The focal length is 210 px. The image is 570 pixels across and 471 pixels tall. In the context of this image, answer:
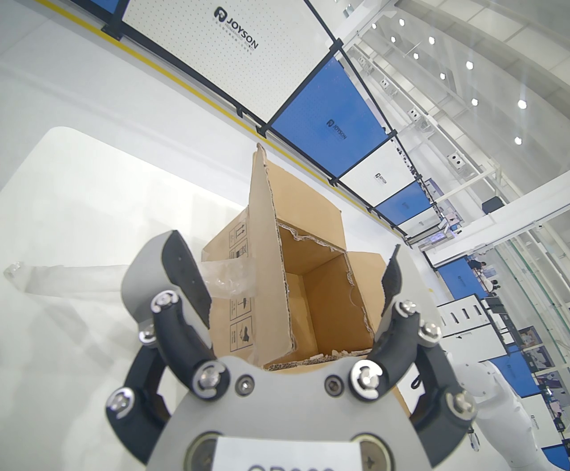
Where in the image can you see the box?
(268, 250)

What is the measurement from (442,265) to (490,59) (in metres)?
5.476

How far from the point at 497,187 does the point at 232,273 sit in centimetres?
749.9

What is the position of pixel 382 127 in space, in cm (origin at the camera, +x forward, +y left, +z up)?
(267.8, -117.8, 138.0)

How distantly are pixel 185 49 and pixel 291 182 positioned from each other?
207.0cm

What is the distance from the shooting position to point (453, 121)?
593.4 cm

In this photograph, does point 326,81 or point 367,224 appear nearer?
point 326,81

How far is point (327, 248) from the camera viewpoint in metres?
0.492

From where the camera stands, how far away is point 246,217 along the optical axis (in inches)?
12.78

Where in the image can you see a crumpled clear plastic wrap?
(67,277)

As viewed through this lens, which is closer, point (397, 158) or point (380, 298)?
point (380, 298)

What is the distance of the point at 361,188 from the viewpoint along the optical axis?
11.887ft

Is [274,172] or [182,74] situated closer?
[274,172]

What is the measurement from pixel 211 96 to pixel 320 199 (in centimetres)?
213.3

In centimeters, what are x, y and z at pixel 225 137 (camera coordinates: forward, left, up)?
(186.3, 57.3, 87.1)

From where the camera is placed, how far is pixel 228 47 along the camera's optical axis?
1.719 meters

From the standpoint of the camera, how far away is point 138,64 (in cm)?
148.0

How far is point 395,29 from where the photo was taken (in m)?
5.601

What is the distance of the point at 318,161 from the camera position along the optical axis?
2975mm
